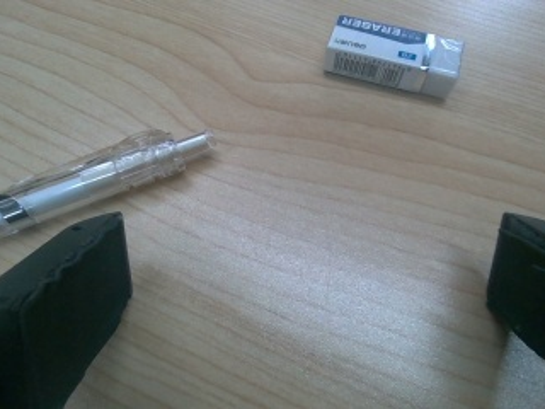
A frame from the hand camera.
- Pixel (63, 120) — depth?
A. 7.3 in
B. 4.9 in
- B
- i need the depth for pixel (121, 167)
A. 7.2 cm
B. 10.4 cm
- B
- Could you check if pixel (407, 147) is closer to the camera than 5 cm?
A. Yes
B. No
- B
